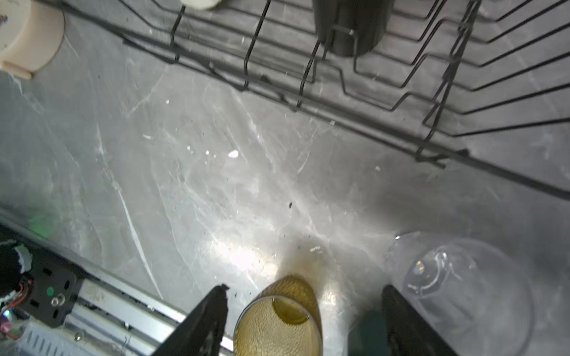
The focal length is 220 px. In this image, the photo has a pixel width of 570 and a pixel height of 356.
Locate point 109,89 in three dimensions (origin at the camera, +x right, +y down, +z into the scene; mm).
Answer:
(-247, -118, 325)

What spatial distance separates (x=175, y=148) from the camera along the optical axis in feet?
0.973

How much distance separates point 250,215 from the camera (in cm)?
26.8

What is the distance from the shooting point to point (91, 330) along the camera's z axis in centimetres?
29.7

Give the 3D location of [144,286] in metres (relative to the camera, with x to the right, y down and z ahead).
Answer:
(-0.176, 0.129, 0.291)

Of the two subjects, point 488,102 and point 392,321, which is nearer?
point 392,321

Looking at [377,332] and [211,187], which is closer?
[377,332]

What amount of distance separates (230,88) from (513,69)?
0.330 m

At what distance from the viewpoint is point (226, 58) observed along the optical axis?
0.949ft

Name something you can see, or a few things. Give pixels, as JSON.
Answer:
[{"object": "clear glass", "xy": [462, 297]}, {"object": "amber glass", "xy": [279, 326]}]

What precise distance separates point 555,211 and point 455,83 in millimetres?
161

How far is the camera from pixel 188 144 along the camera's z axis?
293 millimetres

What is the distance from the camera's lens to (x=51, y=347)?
30.5cm

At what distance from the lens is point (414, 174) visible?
0.231 metres

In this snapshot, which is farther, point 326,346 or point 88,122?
point 88,122

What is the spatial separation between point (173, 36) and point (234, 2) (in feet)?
0.310

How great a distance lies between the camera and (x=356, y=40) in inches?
7.82

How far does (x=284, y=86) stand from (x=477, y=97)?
0.724ft
